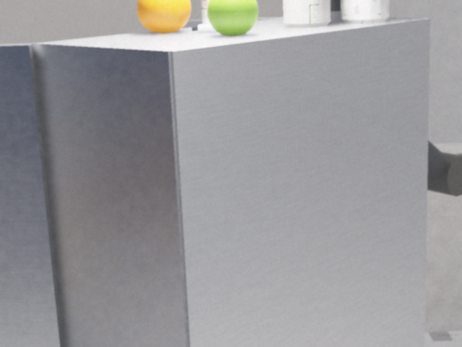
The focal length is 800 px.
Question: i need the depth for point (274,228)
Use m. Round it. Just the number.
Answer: 0.98

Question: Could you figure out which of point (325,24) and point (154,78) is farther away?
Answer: point (325,24)

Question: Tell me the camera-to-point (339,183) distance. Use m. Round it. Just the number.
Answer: 1.06

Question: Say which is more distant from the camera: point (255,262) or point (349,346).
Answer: point (349,346)

